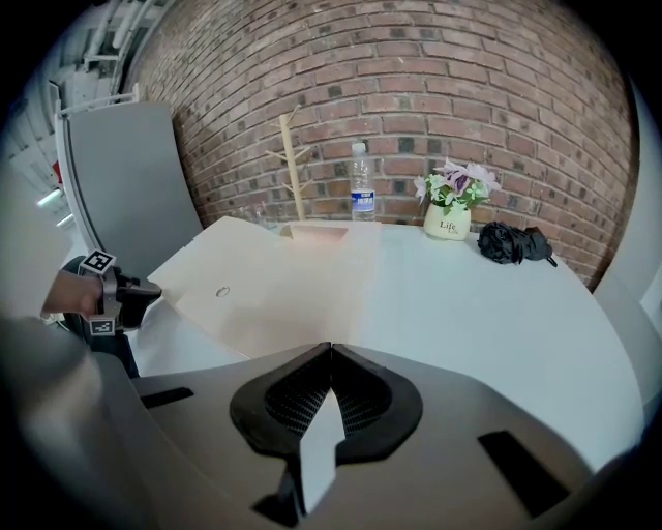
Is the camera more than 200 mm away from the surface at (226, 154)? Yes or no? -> Yes.
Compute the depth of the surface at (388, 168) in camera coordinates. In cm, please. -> 38.9 cm.
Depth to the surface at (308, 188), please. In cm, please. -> 50.2 cm.
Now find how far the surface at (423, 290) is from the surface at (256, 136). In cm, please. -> 68.8 cm.
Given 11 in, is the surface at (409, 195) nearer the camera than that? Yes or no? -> No.
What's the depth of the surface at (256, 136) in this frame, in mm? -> 433 mm.
